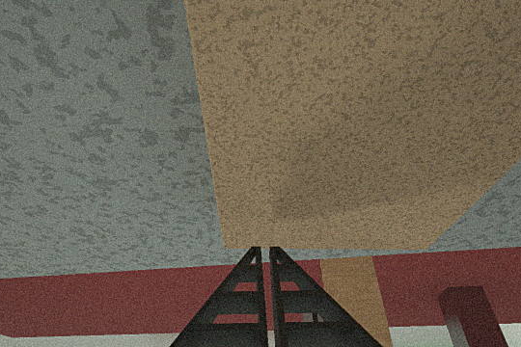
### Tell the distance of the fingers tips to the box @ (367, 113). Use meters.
0.071m.

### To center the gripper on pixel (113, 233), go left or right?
Left.

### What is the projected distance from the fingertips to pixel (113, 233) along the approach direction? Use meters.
0.047m.

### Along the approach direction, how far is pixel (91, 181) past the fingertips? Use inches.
1.5in.

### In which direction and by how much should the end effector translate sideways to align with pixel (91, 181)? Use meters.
Left: 0.083m.

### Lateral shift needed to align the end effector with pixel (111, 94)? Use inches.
Left: 2.2in.

